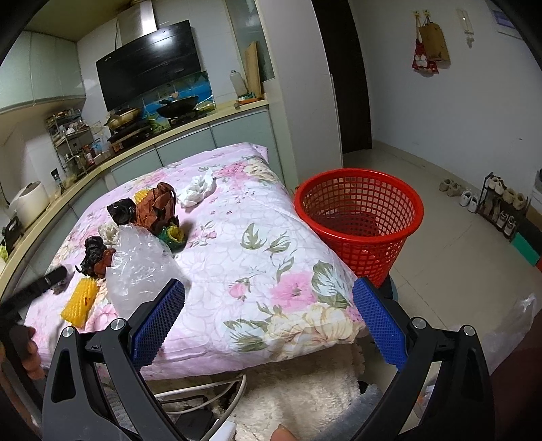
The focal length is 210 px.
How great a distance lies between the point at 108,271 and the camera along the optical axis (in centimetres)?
15.3

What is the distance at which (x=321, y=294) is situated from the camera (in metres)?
0.167

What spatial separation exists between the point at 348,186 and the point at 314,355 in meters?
0.304

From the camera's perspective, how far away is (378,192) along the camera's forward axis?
14.15 inches

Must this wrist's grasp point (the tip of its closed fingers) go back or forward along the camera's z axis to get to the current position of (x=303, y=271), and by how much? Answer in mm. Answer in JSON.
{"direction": "forward", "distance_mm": 62}

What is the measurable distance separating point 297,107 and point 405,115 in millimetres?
1390

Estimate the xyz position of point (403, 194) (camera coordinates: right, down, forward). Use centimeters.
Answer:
(23.0, -4.9, 30.1)

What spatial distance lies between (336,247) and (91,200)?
4.186 ft

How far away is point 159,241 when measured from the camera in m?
0.201

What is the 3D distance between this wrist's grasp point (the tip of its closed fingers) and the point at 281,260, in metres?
0.082

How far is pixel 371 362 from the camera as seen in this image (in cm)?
56.4

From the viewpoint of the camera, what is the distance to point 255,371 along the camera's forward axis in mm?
205

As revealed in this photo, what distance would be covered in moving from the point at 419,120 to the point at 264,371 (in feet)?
7.087

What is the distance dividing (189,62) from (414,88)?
1.924 metres

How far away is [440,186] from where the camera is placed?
49.57 inches

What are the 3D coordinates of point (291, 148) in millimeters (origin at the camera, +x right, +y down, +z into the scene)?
(122, -414, 1103)

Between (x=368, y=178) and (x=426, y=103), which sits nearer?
(x=368, y=178)

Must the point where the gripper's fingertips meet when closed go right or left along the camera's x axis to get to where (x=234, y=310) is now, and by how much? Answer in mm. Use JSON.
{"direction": "left", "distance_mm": 31}

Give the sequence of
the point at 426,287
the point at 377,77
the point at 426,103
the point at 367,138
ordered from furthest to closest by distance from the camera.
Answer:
the point at 367,138, the point at 377,77, the point at 426,103, the point at 426,287

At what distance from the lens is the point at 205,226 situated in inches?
11.09

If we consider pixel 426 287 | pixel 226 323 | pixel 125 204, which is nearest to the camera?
pixel 226 323

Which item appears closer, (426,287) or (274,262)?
(274,262)

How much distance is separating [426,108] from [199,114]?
193.6 centimetres

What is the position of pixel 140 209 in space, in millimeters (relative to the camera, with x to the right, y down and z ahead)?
(-182, -19, 256)

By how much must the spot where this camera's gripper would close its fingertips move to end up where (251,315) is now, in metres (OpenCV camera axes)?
(-0.016, 0.040, 0.031)

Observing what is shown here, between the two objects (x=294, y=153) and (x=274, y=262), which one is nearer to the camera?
(x=274, y=262)

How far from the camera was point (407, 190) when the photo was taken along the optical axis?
291 mm
